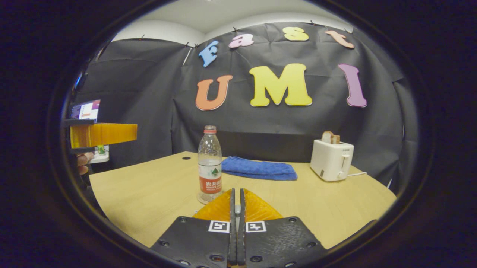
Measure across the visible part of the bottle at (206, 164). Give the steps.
True size ≈ 5.6 cm
Edges: (198, 164), (221, 164)
Size in the image = 221 - 198 = 23 px
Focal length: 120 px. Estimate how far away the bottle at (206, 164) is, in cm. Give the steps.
Depth = focal length · true size / size in the image = 120 · 5.6 / 23 = 29.2 cm
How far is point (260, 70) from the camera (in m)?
0.639
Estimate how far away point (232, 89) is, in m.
0.730
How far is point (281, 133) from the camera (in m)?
0.609
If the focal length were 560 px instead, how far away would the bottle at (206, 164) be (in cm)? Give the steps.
Depth = focal length · true size / size in the image = 560 · 5.6 / 23 = 136.3 cm
